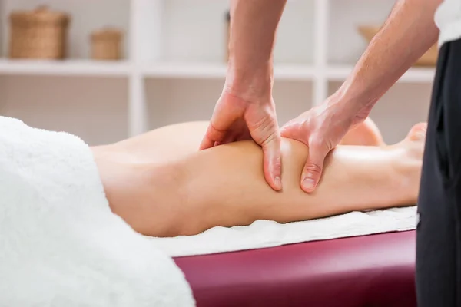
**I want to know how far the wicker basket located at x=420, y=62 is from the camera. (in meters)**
2.967 m

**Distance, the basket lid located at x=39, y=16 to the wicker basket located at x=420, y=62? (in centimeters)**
137.3 cm

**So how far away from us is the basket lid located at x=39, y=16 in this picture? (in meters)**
2.981 m

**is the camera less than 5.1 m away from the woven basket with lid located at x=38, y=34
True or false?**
true

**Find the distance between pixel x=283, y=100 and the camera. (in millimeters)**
3267 mm

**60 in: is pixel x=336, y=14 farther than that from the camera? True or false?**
true

